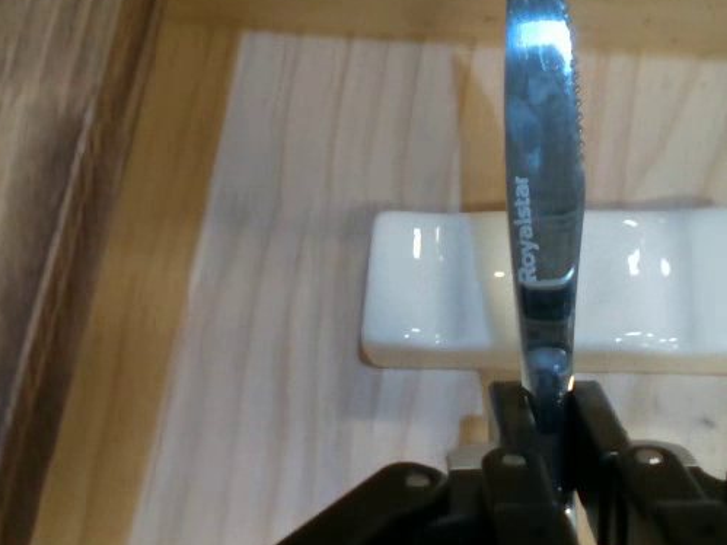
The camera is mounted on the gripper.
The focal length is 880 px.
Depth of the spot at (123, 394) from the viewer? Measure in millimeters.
268 millimeters
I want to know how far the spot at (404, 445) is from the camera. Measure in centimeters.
25.2 centimeters
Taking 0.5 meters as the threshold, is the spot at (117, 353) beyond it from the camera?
No
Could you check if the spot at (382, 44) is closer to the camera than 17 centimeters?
No
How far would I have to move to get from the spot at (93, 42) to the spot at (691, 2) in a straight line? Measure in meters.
0.170 meters
